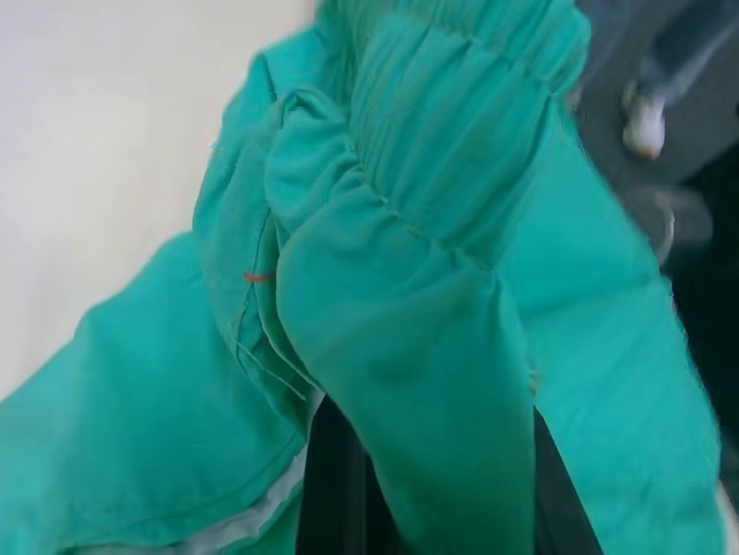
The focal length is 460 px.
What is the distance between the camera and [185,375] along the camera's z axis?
0.149 m

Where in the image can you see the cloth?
[404,301]

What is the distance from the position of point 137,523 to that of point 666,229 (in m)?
0.455

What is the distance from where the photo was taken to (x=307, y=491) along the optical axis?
2.43 inches

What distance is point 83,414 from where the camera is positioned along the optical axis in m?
0.156

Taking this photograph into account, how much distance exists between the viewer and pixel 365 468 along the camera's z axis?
6.4cm

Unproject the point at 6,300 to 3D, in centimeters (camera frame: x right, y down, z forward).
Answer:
(-15.9, 0.9, 19.6)

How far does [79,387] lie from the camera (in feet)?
0.526

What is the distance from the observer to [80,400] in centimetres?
15.9

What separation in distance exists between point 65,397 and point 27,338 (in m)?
0.048

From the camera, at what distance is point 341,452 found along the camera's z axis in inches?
2.55

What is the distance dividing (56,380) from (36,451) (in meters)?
0.026

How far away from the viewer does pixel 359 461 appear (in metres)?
0.064

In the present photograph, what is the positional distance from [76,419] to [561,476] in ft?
0.522

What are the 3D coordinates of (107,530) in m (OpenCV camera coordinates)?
(-0.090, 0.086, 0.153)
